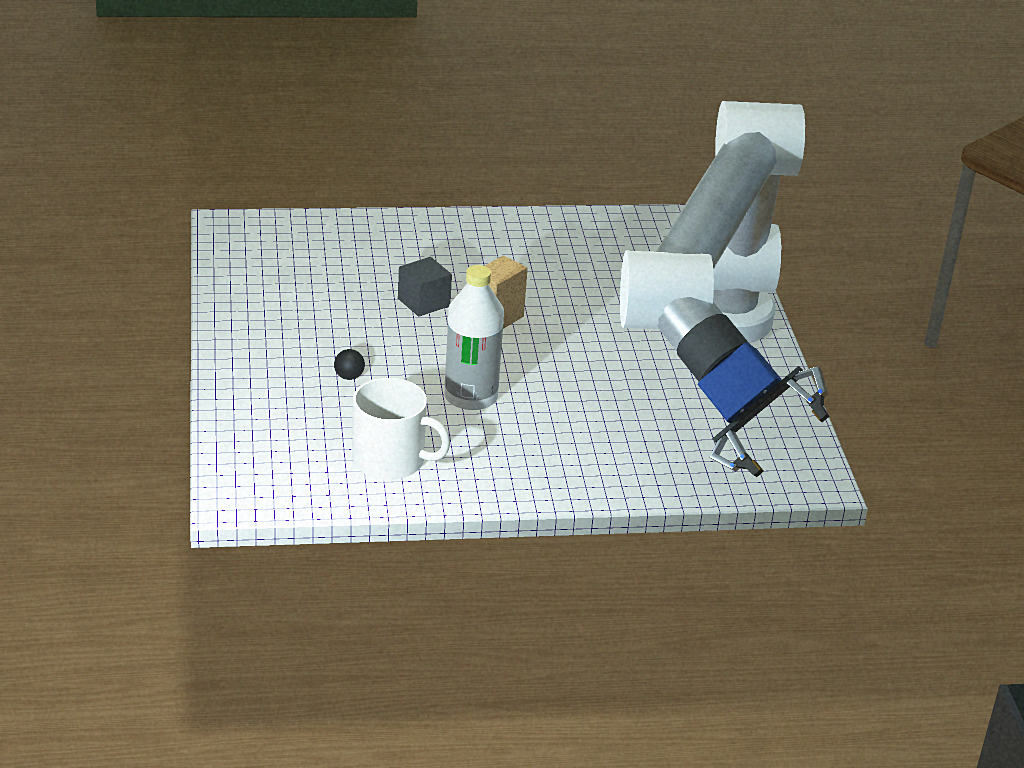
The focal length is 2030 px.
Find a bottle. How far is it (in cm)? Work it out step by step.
Pixel: (474, 343)
Opposite edges: (447, 335), (501, 339)
Size in the image = √((501 - 447)² + (339 - 335)²) = 54 px
Real size ≈ 6.7 cm
Distance = focal length × real size / size in the image = 2030 × 6.7 / 54 = 251.9 cm
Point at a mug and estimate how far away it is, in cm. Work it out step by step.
Pixel: (392, 429)
Opposite edges: (401, 379), (401, 477)
Size in the image = 477 - 379 = 98 px
Real size ≈ 12.1 cm
Distance = focal length × real size / size in the image = 2030 × 12.1 / 98 = 250.6 cm
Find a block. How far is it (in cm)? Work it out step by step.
Pixel: (424, 286)
Opposite edges: (398, 295), (451, 277)
Size in the image = √((451 - 398)² + (295 - 277)²) = 56 px
Real size ≈ 7.9 cm
Distance = focal length × real size / size in the image = 2030 × 7.9 / 56 = 286.4 cm
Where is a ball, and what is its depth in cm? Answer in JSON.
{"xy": [349, 364], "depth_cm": 258.6}
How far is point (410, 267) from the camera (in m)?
2.744
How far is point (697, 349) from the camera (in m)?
2.330
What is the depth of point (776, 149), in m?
2.548
